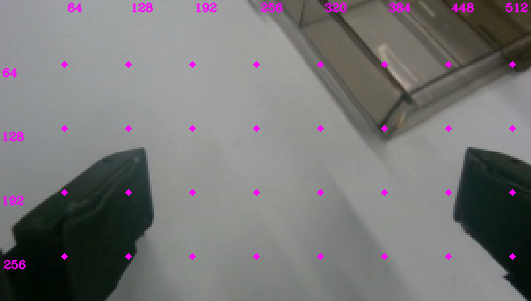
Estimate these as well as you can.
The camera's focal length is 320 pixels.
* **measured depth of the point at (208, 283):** 5.0 inches
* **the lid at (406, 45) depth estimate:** 7.0 inches
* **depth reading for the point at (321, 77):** 6.6 inches
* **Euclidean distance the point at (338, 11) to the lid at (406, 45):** 1.7 inches
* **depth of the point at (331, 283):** 5.1 inches
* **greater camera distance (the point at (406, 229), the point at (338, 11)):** The point at (338, 11)
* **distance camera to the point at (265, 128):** 6.0 inches
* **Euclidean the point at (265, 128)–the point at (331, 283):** 2.9 inches
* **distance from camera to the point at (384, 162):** 5.9 inches
